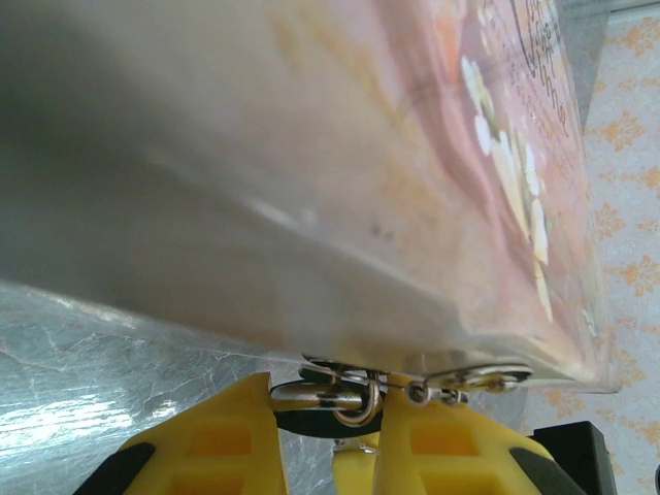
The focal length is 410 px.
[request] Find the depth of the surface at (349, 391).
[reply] I'd estimate 8.0 centimeters.
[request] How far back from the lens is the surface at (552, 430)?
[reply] Roughly 16.1 centimeters from the viewpoint.
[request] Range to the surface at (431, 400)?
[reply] Its depth is about 7.6 centimeters.
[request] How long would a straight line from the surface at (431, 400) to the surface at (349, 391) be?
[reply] roughly 1.6 centimeters
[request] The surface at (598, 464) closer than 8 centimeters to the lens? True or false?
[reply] false
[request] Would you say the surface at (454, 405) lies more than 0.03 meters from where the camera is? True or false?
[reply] true
